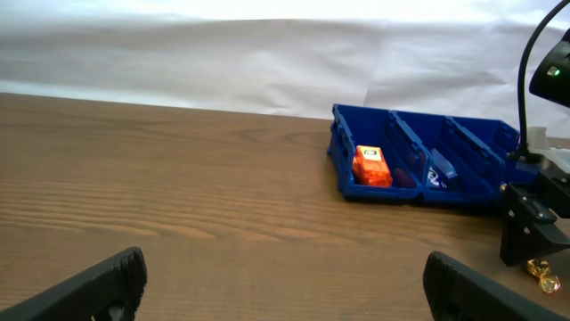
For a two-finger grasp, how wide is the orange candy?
about 4.7 cm
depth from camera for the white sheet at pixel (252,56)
about 55.8 cm
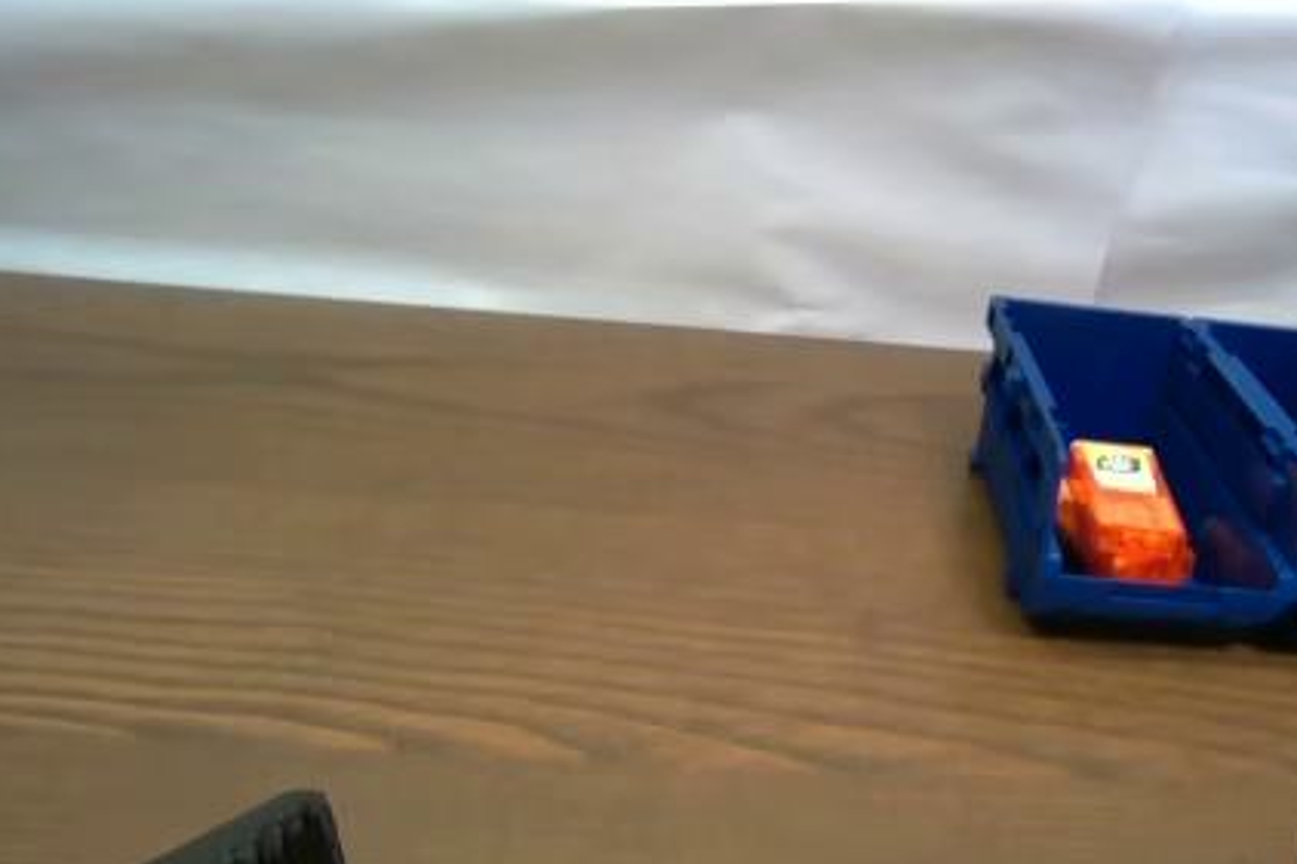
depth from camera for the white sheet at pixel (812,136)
about 55.7 cm
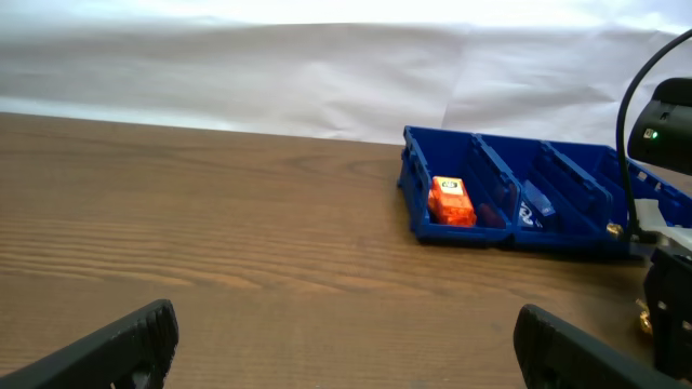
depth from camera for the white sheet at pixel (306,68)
about 55.8 cm
